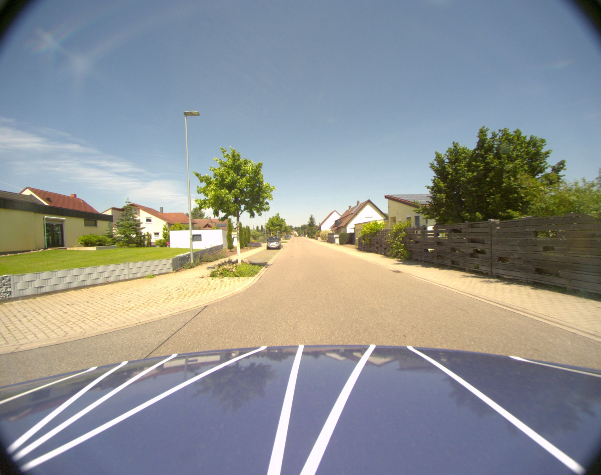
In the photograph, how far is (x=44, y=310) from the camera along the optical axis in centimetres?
542

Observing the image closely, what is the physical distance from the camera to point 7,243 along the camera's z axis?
1270 cm

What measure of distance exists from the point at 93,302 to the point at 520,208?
13.2 meters

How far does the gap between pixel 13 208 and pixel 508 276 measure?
25135 mm

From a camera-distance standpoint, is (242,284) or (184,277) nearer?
(242,284)

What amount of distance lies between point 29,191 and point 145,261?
3494 centimetres

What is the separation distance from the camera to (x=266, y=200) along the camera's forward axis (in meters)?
9.57

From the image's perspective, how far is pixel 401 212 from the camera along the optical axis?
2096 cm

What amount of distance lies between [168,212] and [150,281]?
49.0 meters

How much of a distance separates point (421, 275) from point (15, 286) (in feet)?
42.3

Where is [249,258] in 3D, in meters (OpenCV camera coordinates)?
(-4.00, 1.43, 16.28)

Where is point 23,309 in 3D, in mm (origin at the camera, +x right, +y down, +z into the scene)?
(-7192, 1806, 5461)

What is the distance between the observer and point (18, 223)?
13.3 meters

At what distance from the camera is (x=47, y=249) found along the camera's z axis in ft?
49.8

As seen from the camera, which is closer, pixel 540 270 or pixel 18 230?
pixel 540 270

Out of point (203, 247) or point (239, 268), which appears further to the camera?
point (203, 247)

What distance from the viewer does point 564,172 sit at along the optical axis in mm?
6588

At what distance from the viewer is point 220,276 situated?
847 cm

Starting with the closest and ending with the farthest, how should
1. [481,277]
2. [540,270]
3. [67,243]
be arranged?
[540,270], [481,277], [67,243]

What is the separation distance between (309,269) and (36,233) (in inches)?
765

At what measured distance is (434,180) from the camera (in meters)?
9.07

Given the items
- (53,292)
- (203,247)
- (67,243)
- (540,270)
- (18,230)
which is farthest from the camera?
(203,247)

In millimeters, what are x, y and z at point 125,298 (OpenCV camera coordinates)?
(-5277, 1737, 6304)
